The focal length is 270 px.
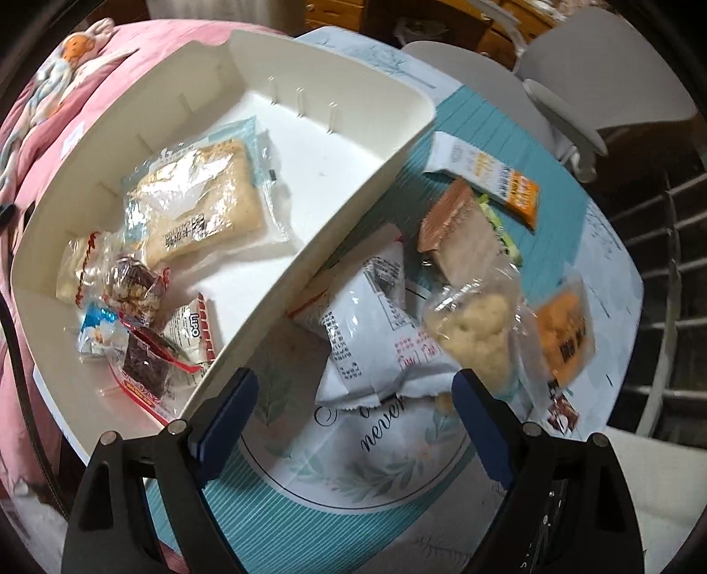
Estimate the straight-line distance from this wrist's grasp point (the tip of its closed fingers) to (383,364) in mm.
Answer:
16

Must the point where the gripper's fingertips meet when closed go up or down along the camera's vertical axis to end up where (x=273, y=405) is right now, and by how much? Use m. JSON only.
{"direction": "down", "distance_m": 0.044}

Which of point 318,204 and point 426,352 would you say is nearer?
point 426,352

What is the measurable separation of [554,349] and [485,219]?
0.12 m

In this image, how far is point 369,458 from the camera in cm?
18.9

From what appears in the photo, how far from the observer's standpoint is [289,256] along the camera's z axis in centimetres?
20.0

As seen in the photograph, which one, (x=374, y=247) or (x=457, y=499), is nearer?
(x=374, y=247)

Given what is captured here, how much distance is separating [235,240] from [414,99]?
0.522 feet

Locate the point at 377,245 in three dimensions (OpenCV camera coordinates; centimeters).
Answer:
(1.5, -3.3, 16.4)

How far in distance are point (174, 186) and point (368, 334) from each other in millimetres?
190

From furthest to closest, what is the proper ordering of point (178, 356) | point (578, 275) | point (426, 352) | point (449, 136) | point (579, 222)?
point (579, 222), point (449, 136), point (578, 275), point (178, 356), point (426, 352)

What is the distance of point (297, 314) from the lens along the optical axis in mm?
193

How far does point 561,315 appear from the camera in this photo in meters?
0.17

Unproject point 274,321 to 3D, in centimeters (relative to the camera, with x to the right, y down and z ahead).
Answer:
(-5.2, 1.4, 17.6)

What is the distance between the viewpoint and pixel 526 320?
0.17m

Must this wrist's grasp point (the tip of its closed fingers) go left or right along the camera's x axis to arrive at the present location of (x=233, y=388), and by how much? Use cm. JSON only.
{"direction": "left", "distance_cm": 4.4}

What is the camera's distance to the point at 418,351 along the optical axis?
13.5cm

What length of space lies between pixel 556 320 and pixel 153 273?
0.31 metres

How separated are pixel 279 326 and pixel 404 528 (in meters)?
0.22

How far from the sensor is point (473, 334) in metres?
0.15

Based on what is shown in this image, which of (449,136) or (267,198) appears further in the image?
(449,136)

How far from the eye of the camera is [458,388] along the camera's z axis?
4.18 inches

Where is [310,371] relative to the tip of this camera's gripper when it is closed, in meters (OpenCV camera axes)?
(-0.031, 0.018, 0.063)

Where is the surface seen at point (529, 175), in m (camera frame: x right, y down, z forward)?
(0.202, -0.143, 0.240)

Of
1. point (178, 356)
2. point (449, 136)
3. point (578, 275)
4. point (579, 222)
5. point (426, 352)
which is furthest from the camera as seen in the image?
point (579, 222)

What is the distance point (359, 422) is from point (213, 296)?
0.486 ft

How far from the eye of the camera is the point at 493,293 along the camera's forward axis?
143 mm
